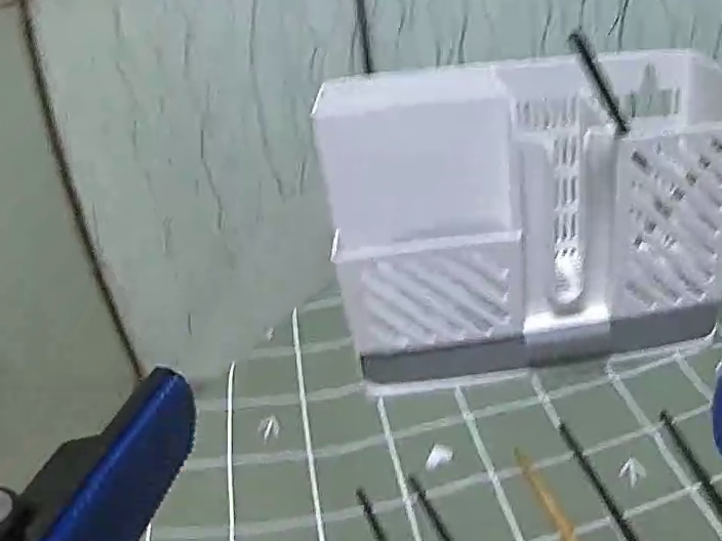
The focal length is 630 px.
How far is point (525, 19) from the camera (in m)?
0.663
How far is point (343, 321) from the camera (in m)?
0.462
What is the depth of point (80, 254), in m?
0.802
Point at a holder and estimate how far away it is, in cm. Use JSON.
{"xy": [532, 221], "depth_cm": 34.5}
